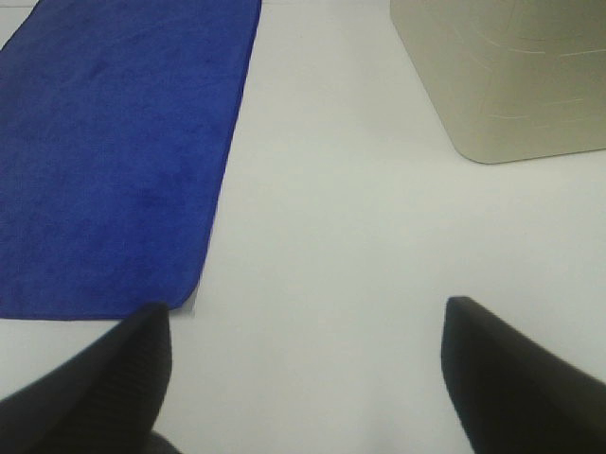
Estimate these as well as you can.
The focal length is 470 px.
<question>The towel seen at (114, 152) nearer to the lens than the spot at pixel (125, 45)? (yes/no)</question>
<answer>yes</answer>
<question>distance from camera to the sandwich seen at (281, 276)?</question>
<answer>sandwich not visible</answer>
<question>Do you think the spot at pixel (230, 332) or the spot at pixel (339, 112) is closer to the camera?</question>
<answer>the spot at pixel (230, 332)</answer>
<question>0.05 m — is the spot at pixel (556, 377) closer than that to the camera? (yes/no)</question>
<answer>no</answer>
